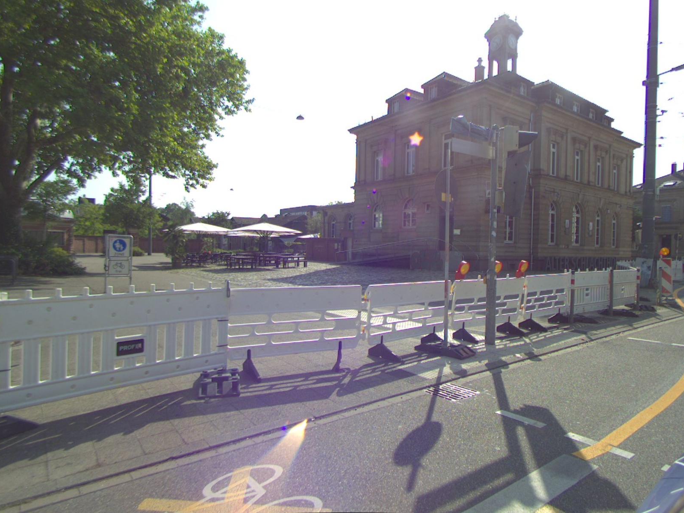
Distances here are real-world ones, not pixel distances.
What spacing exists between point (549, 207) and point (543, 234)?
183cm

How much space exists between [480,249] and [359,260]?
9.40m

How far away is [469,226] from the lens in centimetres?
2437

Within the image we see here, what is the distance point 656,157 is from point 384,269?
1394 centimetres

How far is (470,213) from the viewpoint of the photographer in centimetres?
2438

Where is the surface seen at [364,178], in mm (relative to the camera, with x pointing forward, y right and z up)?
(32603, 1783, 5747)

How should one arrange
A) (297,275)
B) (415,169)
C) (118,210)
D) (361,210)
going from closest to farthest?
1. (297,275)
2. (415,169)
3. (361,210)
4. (118,210)

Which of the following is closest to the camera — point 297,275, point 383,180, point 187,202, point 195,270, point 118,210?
point 297,275

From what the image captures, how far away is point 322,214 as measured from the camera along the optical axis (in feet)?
156

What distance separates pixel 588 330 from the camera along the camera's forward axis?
7996 millimetres

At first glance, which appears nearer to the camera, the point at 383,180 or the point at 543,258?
the point at 543,258

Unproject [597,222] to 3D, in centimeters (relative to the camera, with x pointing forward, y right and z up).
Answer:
(3067, 1861, 243)

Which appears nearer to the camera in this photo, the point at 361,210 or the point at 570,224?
the point at 570,224

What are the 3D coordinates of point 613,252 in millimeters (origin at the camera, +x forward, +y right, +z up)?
(33501, 21662, 344)

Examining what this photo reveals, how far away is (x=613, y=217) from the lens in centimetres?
3225

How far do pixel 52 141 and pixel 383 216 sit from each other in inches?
782

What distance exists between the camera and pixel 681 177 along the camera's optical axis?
2247 inches

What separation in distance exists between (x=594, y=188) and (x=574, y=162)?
3.01 meters

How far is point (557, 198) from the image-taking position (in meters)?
27.5

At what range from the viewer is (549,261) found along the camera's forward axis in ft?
85.9

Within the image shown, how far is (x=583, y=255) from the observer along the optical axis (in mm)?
28722

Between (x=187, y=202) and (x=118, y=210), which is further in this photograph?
(x=187, y=202)

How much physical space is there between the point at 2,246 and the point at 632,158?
43487mm
